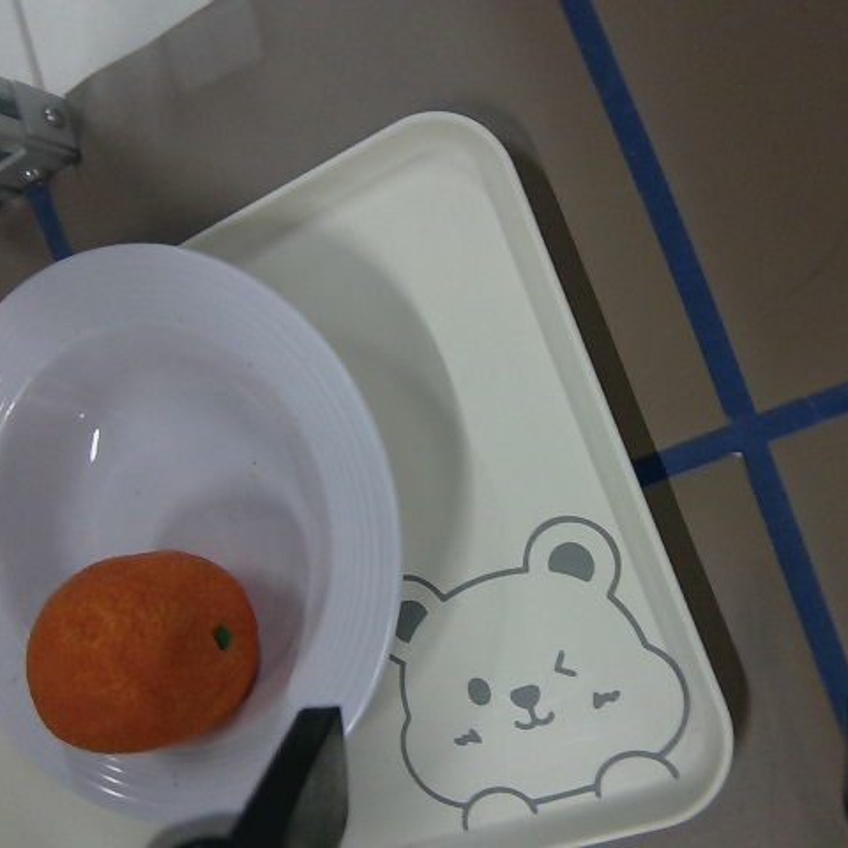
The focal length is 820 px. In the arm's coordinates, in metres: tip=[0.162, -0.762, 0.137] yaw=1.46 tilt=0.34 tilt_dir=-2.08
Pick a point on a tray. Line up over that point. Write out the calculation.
Tray: at (546, 711)
Going straight down, the gripper lands at: (679, 596)
Gap right in the image ≈ -0.050 m
Gap up in the image ≈ -0.045 m
Image right, in the arm's axes = (cos(yaw), sin(yaw)) = (cos(1.46), sin(1.46)) = (0.111, 0.994)
Image up, in the arm's axes = (-sin(yaw), cos(yaw)) = (-0.994, 0.111)
Move = gap right · image right + gap up · image up = -0.050 · (0.111, 0.994) + (-0.045) · (-0.994, 0.111) = (0.039, -0.055) m
Goal = tip + move = (0.162, -0.762) + (0.039, -0.055) = (0.201, -0.817) m
Distance to move = √(0.039² + (-0.055)²) = 0.067 m
Lined up before the move (within 0.02 m)? 0.067 ≥ 0.02, so no
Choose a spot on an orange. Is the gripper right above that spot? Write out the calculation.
Orange: at (142, 649)
Going straight down, the gripper lands at: (679, 596)
Gap right in the image ≈ -0.174 m
Gap up in the image ≈ -0.013 m
Image right, in the arm's axes = (cos(yaw), sin(yaw)) = (cos(1.46), sin(1.46)) = (0.111, 0.994)
Image up, in the arm's axes = (-sin(yaw), cos(yaw)) = (-0.994, 0.111)
Move = gap right · image right + gap up · image up = -0.174 · (0.111, 0.994) + (-0.013) · (-0.994, 0.111) = (-0.006, -0.174) m
Goal = tip + move = (0.162, -0.762) + (-0.006, -0.174) = (0.156, -0.936) m
Distance to move = √((-0.006)² + (-0.174)²) = 0.174 m
Lined up (within 0.02 m)? 0.174 ≥ 0.02, so no
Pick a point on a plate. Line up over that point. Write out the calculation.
Plate: at (154, 405)
Going straight down, the gripper lands at: (679, 596)
Gap right in the image ≈ -0.211 m
Gap up in the image ≈ 0.072 m
Image right, in the arm's axes = (cos(yaw), sin(yaw)) = (cos(1.46), sin(1.46)) = (0.111, 0.994)
Image up, in the arm's axes = (-sin(yaw), cos(yaw)) = (-0.994, 0.111)
Move = gap right · image right + gap up · image up = -0.211 · (0.111, 0.994) + 0.072 · (-0.994, 0.111) = (-0.095, -0.202) m
Goal = tip + move = (0.162, -0.762) + (-0.095, -0.202) = (0.067, -0.964) m
Distance to move = √((-0.095)² + (-0.202)²) = 0.223 m
Lined up before the move (within 0.02 m)? 0.223 ≥ 0.02, so no
